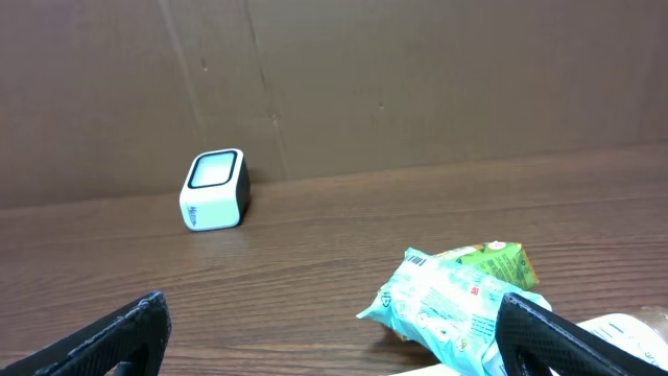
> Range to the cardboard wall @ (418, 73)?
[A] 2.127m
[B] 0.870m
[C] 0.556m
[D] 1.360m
C
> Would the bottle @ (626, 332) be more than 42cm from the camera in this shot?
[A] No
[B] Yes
A
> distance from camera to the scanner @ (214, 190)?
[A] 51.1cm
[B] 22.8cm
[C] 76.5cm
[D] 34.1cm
A
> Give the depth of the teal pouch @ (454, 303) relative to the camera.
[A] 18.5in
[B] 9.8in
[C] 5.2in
B
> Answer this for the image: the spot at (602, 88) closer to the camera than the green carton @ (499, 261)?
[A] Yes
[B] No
B
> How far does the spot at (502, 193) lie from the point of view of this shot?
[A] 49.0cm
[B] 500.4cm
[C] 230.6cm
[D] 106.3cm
A
